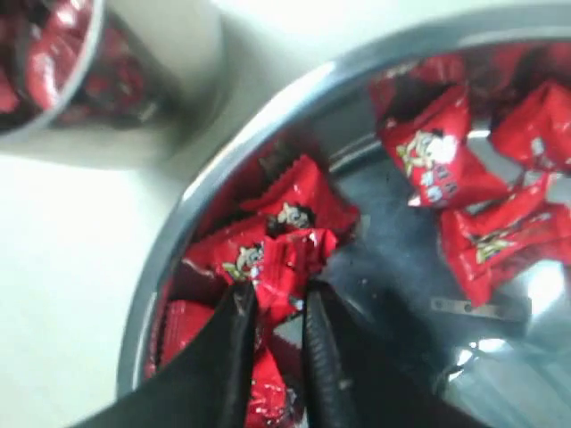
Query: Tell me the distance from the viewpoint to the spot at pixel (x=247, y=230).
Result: Roughly 0.142 metres.
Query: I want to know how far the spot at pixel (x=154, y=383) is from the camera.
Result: Roughly 0.070 metres.
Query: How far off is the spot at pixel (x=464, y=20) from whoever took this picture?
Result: Roughly 0.107 metres.
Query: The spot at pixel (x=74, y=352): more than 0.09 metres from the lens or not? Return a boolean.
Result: True
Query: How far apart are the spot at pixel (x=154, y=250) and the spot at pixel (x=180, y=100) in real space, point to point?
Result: Roughly 0.048 metres.
